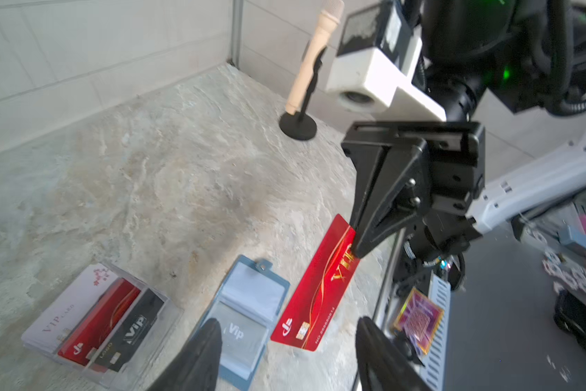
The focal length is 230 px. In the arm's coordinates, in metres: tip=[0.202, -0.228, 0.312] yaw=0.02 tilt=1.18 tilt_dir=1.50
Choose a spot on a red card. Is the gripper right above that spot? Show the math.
Red card: at (300, 329)
Spot straight below the gripper: (235, 386)
Error right in the picture ≈ 0.026 m
Error up in the picture ≈ 0.016 m
Picture right, in the arm's axes = (cos(yaw), sin(yaw)) = (cos(0.02), sin(0.02)) = (1.000, 0.020)
Picture up, in the arm's axes = (-sin(yaw), cos(yaw)) = (-0.020, 1.000)
Move = error right × picture right + error up × picture up = 0.026 × (1.000, 0.020) + 0.016 × (-0.020, 1.000) = (0.026, 0.017) m
New position = tip + move = (0.202, -0.228) + (0.026, 0.017) = (0.228, -0.211) m
Length of the move = √(0.026² + 0.017²) = 0.031 m
Lined up (within 0.02 m)? 0.031 ≥ 0.02, so no
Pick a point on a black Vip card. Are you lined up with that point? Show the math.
Black Vip card: at (124, 343)
Spot straight below the gripper: (235, 386)
Error right in the picture ≈ -0.144 m
Error up in the picture ≈ 0.038 m
Picture right, in the arm's axes = (cos(yaw), sin(yaw)) = (cos(0.02), sin(0.02)) = (1.000, 0.020)
Picture up, in the arm's axes = (-sin(yaw), cos(yaw)) = (-0.020, 1.000)
Move = error right × picture right + error up × picture up = -0.144 × (1.000, 0.020) + 0.038 × (-0.020, 1.000) = (-0.145, 0.035) m
New position = tip + move = (0.202, -0.228) + (-0.145, 0.035) = (0.057, -0.193) m
Length of the move = √((-0.145)² + 0.035²) = 0.149 m
Lined up (within 0.02 m)? 0.149 ≥ 0.02, so no
